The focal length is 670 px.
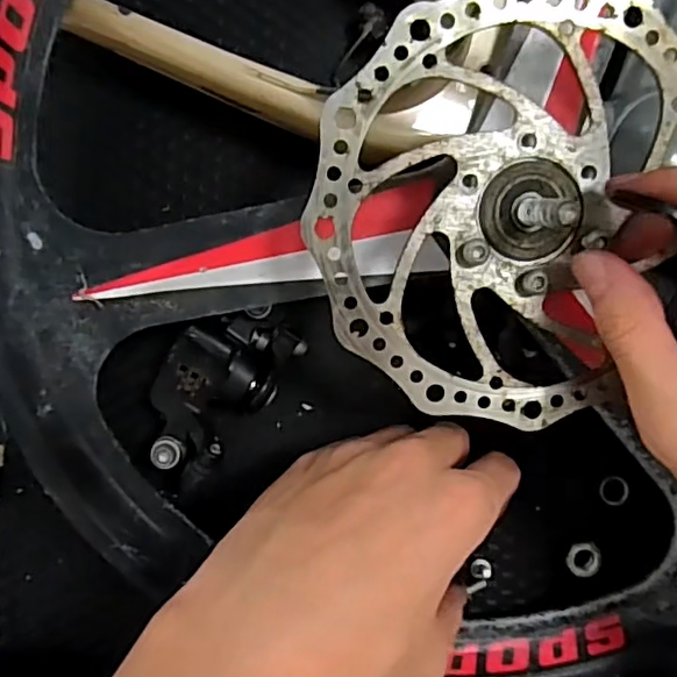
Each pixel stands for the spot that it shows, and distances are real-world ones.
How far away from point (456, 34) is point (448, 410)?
12.9 cm

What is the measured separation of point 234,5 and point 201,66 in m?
0.060

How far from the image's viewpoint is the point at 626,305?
211mm

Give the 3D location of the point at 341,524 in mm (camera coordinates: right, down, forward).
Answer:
(0, 61, 223)

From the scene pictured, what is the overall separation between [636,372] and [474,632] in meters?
0.159

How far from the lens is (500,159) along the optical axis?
228mm

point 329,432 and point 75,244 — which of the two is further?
point 329,432

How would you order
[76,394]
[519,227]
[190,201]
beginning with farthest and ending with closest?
[190,201]
[76,394]
[519,227]

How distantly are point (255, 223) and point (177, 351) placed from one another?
64 mm

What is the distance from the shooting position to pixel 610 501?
1.044 ft

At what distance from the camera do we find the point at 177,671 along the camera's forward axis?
0.639 feet

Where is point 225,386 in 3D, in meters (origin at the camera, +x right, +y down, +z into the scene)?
(-0.049, 0.020, 0.281)

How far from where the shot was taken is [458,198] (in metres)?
0.230

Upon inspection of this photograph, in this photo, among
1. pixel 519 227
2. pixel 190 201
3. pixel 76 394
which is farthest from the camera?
pixel 190 201

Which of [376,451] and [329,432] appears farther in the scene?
[329,432]

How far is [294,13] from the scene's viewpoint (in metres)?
0.304

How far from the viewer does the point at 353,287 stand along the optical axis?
0.233 m

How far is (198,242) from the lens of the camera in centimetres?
25.9

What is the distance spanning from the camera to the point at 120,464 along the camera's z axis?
275 millimetres

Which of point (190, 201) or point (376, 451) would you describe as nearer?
point (376, 451)

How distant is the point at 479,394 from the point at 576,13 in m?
0.134

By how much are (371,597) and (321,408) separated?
0.114 meters

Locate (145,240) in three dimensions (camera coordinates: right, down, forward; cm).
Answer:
(-7.6, -3.9, 25.7)
